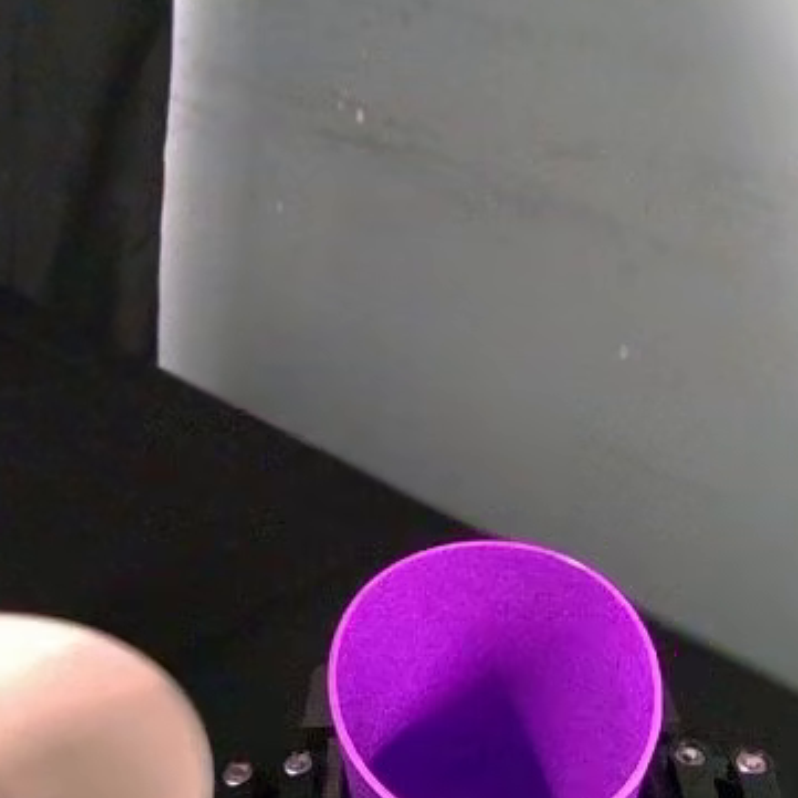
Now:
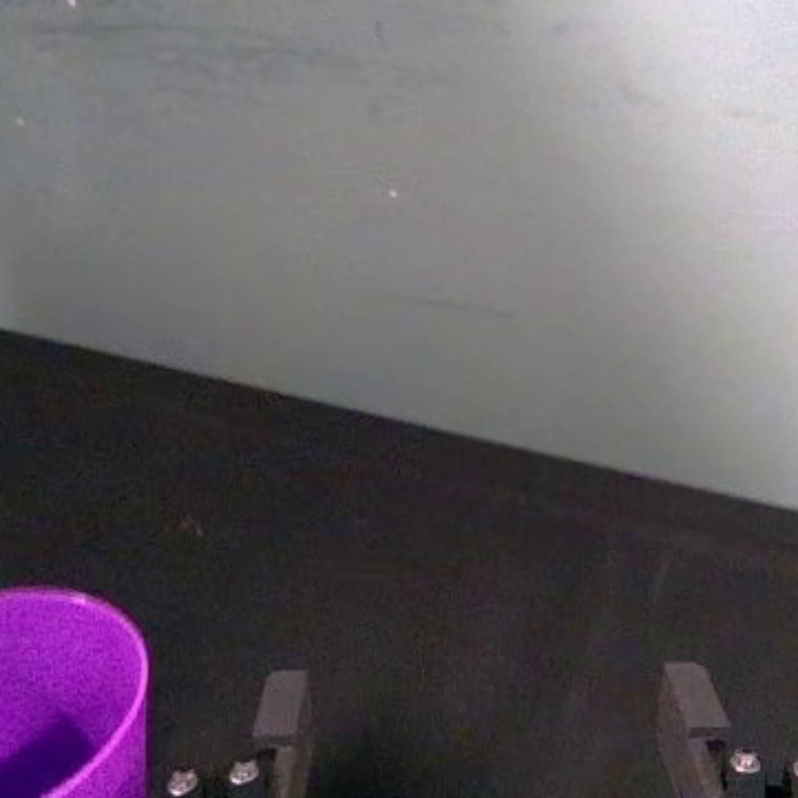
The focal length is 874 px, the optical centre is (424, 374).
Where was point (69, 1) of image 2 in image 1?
[357, 115]
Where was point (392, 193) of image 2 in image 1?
[623, 353]
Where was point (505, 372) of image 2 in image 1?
[694, 546]
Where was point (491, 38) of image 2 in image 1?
[759, 236]
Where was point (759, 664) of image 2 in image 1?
out of view
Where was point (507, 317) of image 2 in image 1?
[710, 494]
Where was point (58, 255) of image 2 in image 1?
[281, 331]
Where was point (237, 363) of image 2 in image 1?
[426, 470]
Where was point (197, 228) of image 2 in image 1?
[422, 340]
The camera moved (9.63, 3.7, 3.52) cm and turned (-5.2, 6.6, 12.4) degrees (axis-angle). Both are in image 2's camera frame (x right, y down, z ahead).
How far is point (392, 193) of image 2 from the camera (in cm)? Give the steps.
Match in image 1: (623, 353)
Lens distortion: small
With the camera's turn undone = (623, 353) rotated by (5.2, -6.6, -12.4) degrees = (504, 244)
Disparity in x = 504 - 392 = 112 px
Pixels from centre = 504 - 424 = 80 px
Depth = (focal length · move right - pixels from centre · move ahead) / disparity = (874 · 9.63 - 80 · 3.52) / 112 = (8416.62 - 281.6) / 112 = 8135.02 / 112 = 72.6 cm
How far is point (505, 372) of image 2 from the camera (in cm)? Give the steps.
Match in image 1: (694, 546)
Lens distortion: small
With the camera's turn undone = (694, 546) rotated by (5.2, -6.6, -12.4) degrees = (606, 413)
Disparity in x = 606 - 505 = 101 px
Pixels from centre = 606 - 424 = 182 px
Depth = (focal length · move right - pixels from centre · move ahead) / disparity = (874 · 9.63 - 182 · 3.52) / 101 = (8416.62 - 640.64) / 101 = 7775.98 / 101 = 77.0 cm
